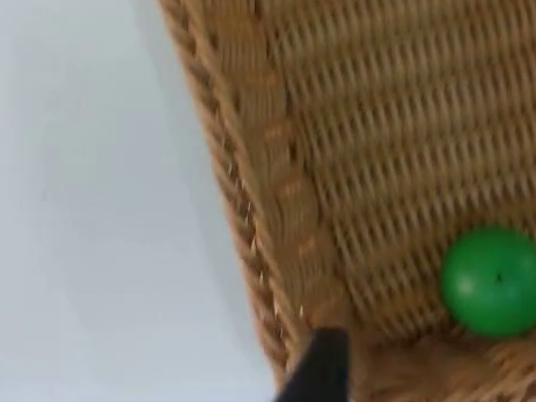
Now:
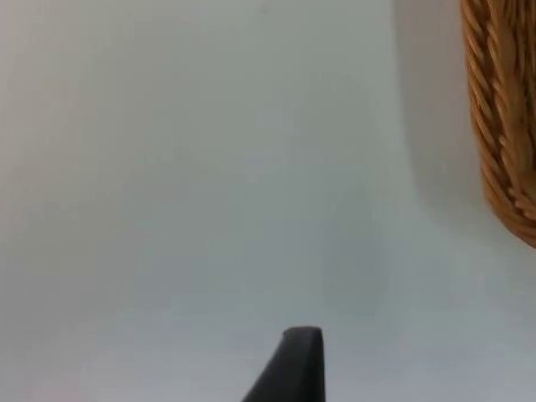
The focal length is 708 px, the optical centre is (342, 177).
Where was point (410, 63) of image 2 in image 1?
[212, 227]
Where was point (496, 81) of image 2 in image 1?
[271, 277]
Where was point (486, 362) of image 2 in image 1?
out of view
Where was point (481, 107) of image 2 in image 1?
[258, 310]
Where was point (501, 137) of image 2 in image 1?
[286, 339]
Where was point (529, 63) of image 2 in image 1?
[333, 205]
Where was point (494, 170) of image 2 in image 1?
[283, 379]
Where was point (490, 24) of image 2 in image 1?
[253, 213]
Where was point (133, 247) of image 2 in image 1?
out of view
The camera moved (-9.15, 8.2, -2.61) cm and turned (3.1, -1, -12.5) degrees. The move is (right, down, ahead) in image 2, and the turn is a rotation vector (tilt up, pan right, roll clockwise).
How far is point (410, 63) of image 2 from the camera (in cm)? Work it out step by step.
Match in image 1: (212, 227)
Lens distortion: small
Without the rotation = (212, 227) rotated by (-3.1, 1, 12.5) degrees = (212, 237)
Parallax in x = 212 − 410 = -198 px
Pixels from centre = 212 − 342 = -130 px
Depth = (focal length × move right − pixels from centre × move ahead) / parallax = (708 × (-9.15) − (-130) × (-2.61)) / (-198) = (-6478.2 − 339.3) / (-198) = -6817.5 / (-198) = 34.4 cm
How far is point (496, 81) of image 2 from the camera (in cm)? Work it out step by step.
Match in image 1: (271, 277)
Lens distortion: small
Without the rotation = (271, 277) rotated by (-3.1, 1, 12.5) degrees = (259, 299)
Parallax in x = 259 − 496 = -237 px
Pixels from centre = 259 − 342 = -83 px
Depth = (focal length × move right − pixels from centre × move ahead) / parallax = (708 × (-9.15) − (-83) × (-2.61)) / (-237) = (-6478.2 − 216.63) / (-237) = -6694.83 / (-237) = 28.2 cm
